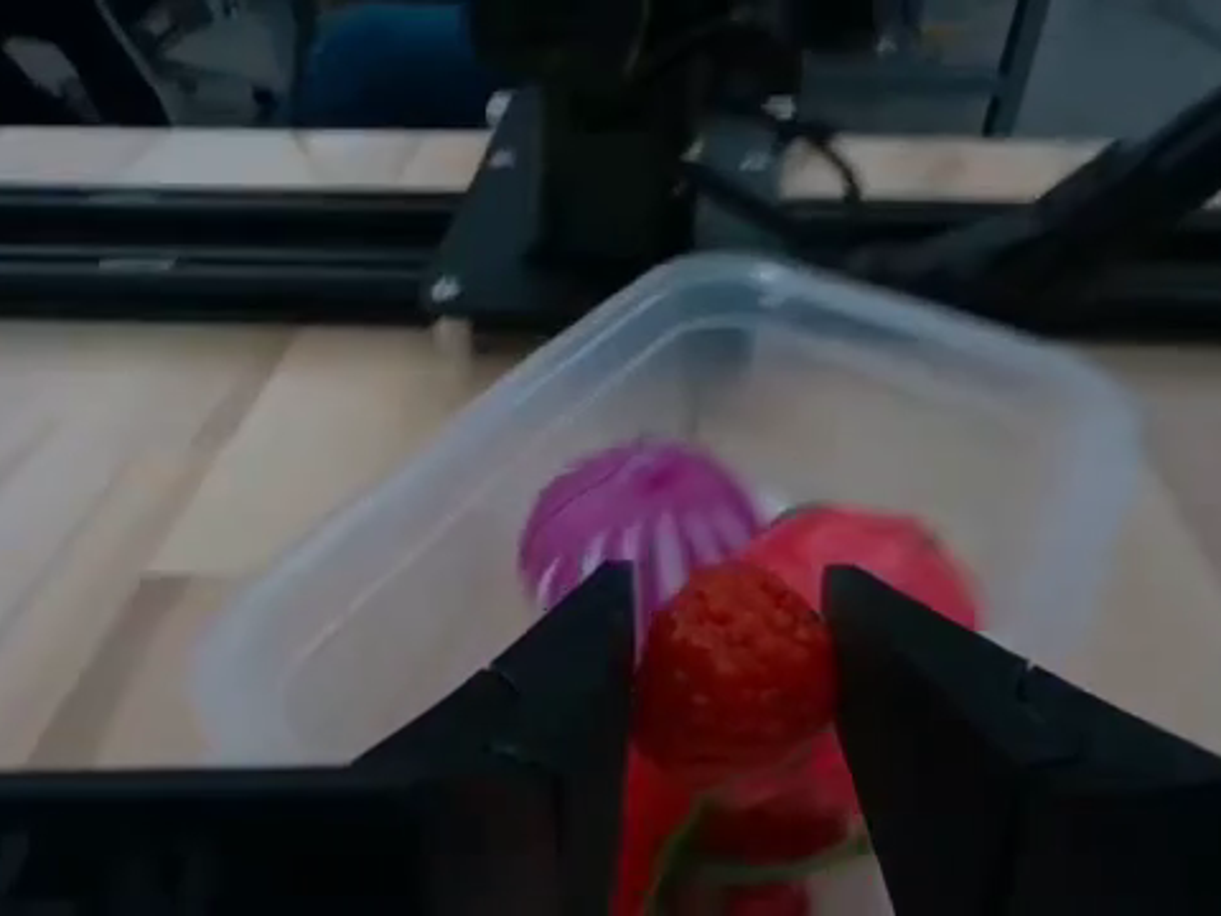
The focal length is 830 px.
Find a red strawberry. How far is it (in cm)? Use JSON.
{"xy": [736, 670], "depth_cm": 9.2}
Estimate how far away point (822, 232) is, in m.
0.314
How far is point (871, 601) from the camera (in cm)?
9.3
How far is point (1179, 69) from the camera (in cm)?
255.6
